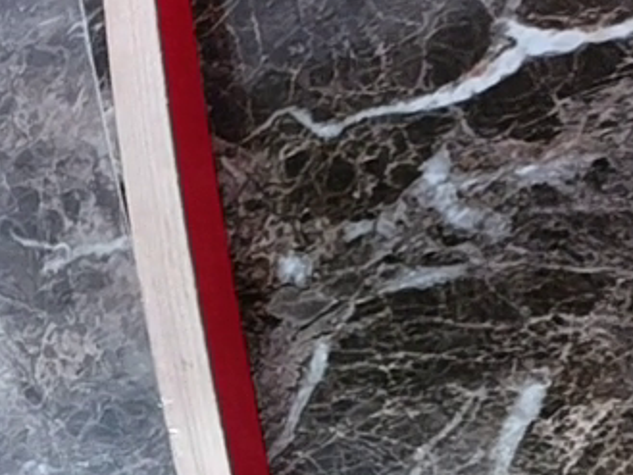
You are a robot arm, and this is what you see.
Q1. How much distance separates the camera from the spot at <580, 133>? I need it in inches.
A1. ~5.6 in.

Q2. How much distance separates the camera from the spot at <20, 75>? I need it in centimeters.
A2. ~20.0 cm.

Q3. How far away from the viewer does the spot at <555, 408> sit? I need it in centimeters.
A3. ~14.4 cm.

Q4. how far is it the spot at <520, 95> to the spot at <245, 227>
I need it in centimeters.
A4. ~7.7 cm.

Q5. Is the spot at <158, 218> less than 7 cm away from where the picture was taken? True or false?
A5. False.

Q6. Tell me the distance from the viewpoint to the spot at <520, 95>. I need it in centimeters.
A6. ~14.7 cm.

